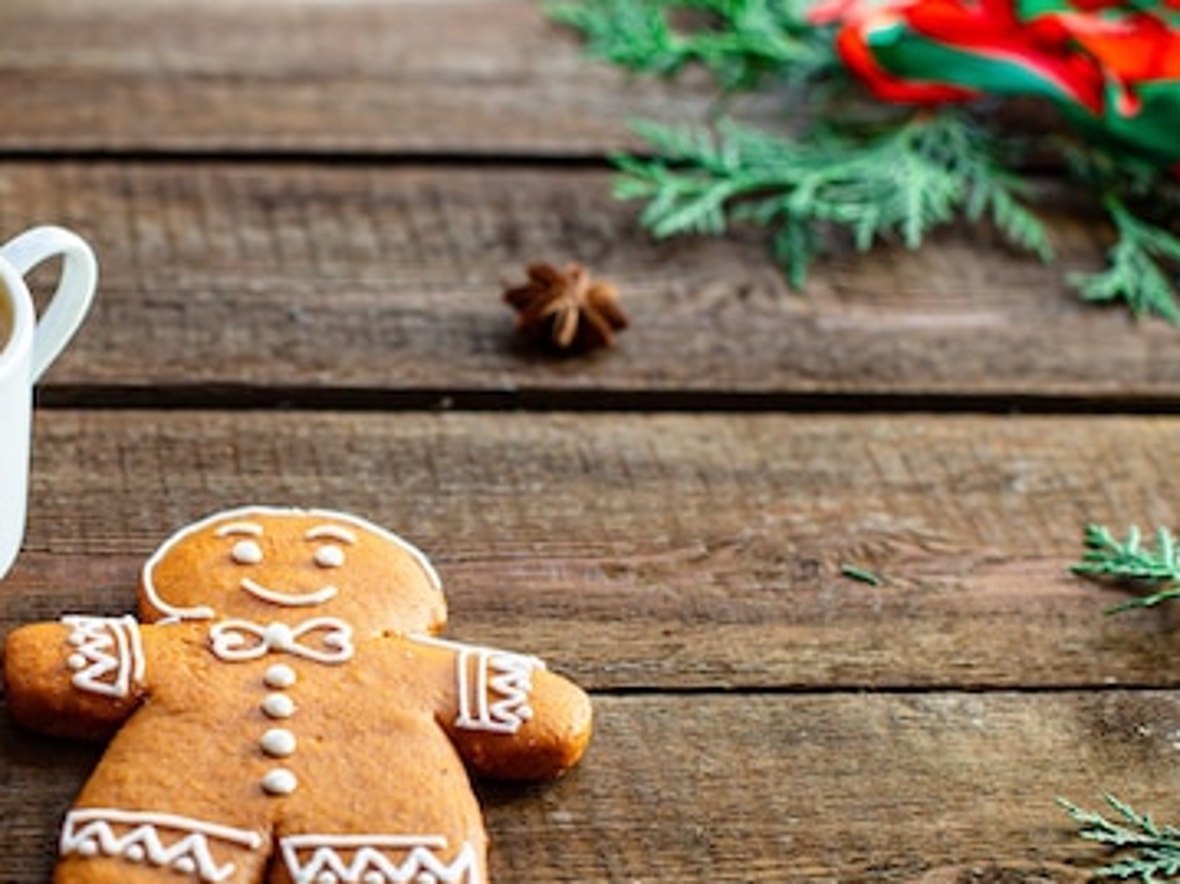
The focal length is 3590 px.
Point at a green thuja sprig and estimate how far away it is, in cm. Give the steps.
Position in the image: (829, 185)
Endpoints: (616, 182), (1023, 188)
Apparent size = sqrt((1023 - 616)**2 + (188 - 182)**2) = 407 px
Physical size ~ 9.8 cm
Depth = focal length * physical size / apparent size = 3590 * 9.8 / 407 = 86.4 cm
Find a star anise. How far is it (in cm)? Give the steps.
Position in the image: (566, 307)
Endpoints: (507, 290), (626, 326)
Apparent size = sqrt((626 - 507)**2 + (326 - 290)**2) = 124 px
Physical size ~ 2.7 cm
Depth = focal length * physical size / apparent size = 3590 * 2.7 / 124 = 78.2 cm
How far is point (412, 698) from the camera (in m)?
0.652
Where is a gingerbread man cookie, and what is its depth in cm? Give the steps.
Position in the image: (284, 750)
Endpoints: (8, 704), (560, 770)
Apparent size = sqrt((560 - 8)**2 + (770 - 704)**2) = 556 px
Physical size ~ 10.0 cm
Depth = focal length * physical size / apparent size = 3590 * 10.0 / 556 = 64.6 cm
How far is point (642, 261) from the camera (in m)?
0.838
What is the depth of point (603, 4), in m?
0.947
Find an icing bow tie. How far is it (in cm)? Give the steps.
Position in the image: (284, 639)
Endpoints: (212, 635), (353, 645)
Apparent size = sqrt((353 - 212)**2 + (645 - 635)**2) = 141 px
Physical size ~ 2.6 cm
Depth = focal length * physical size / apparent size = 3590 * 2.6 / 141 = 66.2 cm
